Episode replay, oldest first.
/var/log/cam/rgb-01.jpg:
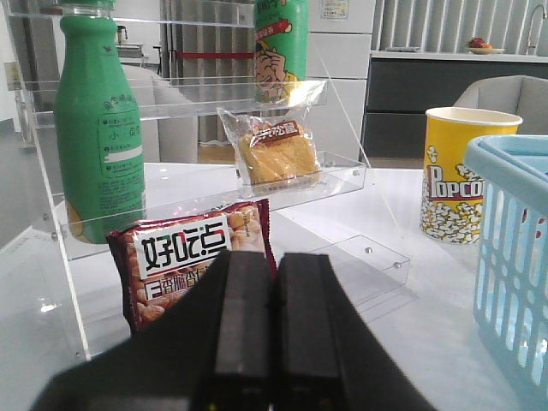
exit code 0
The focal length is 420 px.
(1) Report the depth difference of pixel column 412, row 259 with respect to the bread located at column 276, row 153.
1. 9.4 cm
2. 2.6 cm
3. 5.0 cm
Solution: 1
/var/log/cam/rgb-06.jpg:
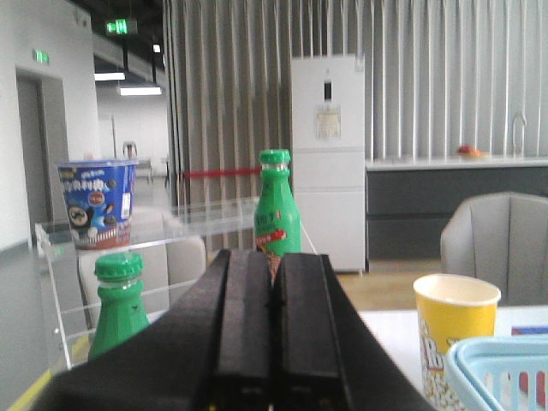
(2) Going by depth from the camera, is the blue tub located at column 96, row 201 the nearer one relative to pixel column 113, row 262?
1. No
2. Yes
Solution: 1
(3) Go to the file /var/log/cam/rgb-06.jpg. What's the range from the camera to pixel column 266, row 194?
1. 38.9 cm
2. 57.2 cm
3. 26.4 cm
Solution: 2
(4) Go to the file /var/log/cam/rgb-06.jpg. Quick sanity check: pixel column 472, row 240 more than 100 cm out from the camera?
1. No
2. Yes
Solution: 2
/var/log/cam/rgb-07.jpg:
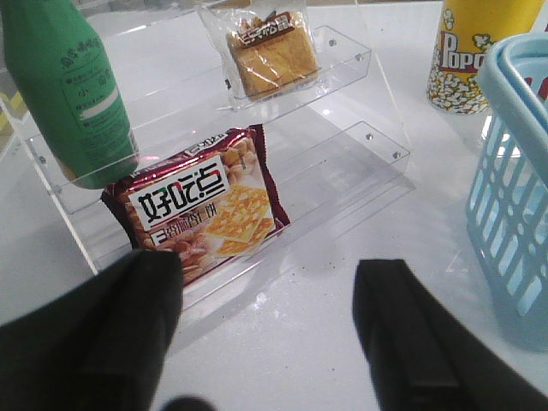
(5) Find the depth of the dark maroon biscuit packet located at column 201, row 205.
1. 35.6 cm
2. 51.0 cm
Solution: 1
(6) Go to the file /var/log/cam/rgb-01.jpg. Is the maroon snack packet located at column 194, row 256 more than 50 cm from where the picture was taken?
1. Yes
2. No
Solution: 2
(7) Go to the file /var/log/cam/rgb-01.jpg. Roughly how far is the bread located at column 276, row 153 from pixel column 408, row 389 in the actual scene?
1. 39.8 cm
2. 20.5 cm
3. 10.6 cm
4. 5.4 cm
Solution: 1
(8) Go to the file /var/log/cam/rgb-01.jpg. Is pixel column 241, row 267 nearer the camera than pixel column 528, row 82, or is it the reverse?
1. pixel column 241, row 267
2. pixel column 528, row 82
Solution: 1
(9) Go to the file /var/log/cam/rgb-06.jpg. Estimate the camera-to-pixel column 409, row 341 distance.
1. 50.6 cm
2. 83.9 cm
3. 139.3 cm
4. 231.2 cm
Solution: 2
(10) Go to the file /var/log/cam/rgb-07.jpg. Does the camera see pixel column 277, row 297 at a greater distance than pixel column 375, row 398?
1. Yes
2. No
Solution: 1
